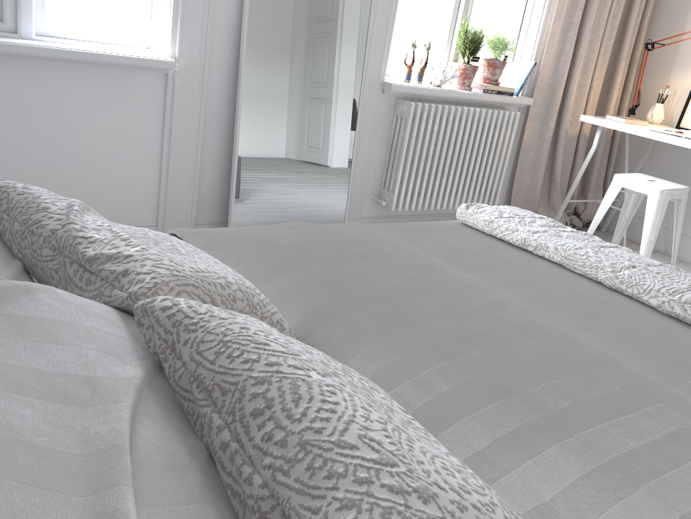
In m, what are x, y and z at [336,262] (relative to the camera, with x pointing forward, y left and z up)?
(1.35, 0.02, -0.01)

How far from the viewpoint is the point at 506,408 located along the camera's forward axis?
91 centimetres

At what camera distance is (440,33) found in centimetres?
359

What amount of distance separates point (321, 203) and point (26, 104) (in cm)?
141

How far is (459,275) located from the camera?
1.40 m

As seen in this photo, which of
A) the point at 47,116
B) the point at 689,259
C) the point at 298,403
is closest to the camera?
the point at 298,403

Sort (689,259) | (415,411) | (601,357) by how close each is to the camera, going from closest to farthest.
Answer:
(415,411), (601,357), (689,259)

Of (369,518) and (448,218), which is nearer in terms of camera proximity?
(369,518)

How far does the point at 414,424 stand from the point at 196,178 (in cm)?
242

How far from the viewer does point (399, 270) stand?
135 centimetres

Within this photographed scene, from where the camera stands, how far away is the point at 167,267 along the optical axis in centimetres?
87

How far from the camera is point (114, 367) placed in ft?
2.26

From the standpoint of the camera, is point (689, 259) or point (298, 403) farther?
point (689, 259)

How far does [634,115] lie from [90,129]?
3438 mm

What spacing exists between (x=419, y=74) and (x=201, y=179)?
131cm

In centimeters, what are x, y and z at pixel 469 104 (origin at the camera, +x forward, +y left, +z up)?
(374, -72, 90)

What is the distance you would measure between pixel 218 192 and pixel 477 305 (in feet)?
6.87

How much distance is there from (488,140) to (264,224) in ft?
4.82

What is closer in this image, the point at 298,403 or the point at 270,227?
the point at 298,403

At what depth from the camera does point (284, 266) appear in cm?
131

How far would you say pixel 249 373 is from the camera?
628 millimetres

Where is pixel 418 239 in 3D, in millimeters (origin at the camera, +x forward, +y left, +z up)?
(1793, -203, 56)

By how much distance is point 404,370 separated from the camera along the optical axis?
0.99 m
